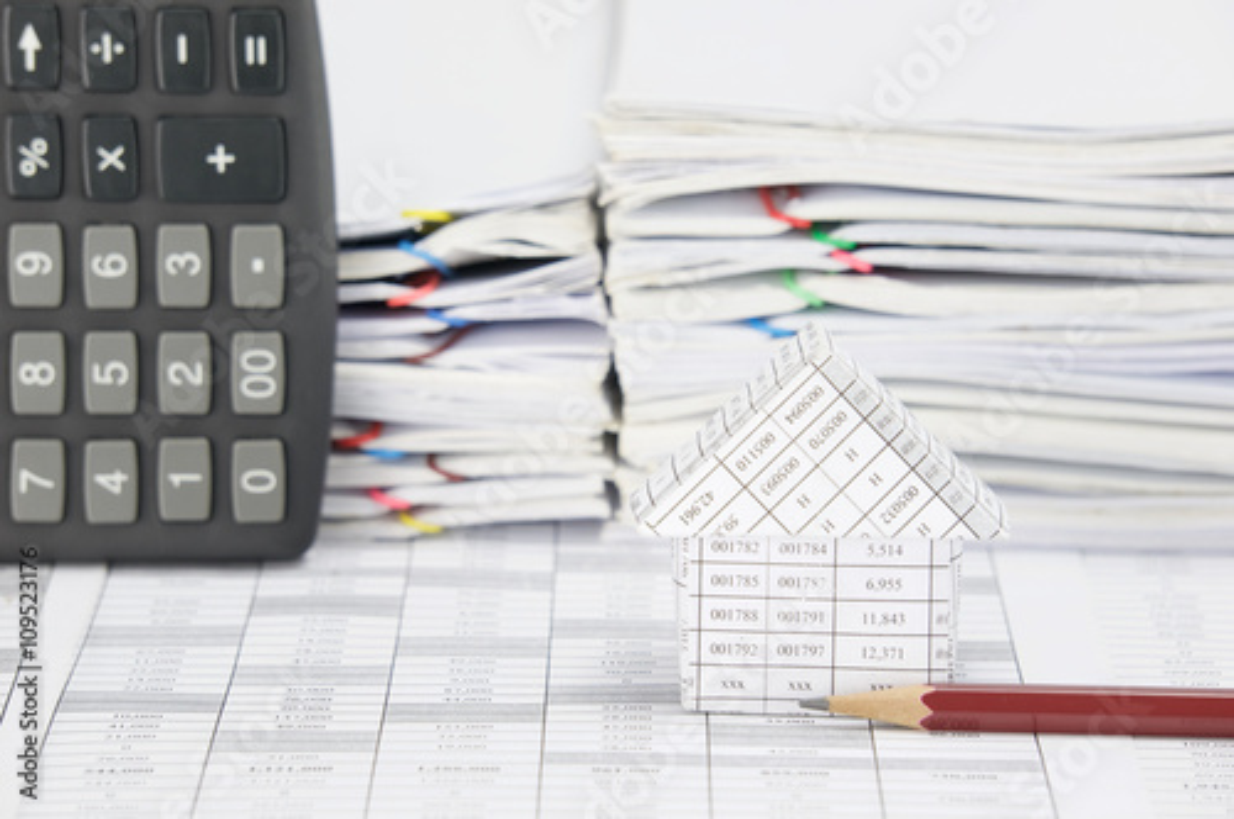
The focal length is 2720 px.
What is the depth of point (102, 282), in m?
0.475
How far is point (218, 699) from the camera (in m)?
0.444
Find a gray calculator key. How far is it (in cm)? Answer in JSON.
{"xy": [220, 159], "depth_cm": 47.4}
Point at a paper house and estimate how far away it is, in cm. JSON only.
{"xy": [815, 536], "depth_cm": 42.7}
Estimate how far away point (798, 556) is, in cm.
42.8
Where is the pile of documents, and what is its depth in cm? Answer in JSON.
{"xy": [472, 376], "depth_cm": 48.9}
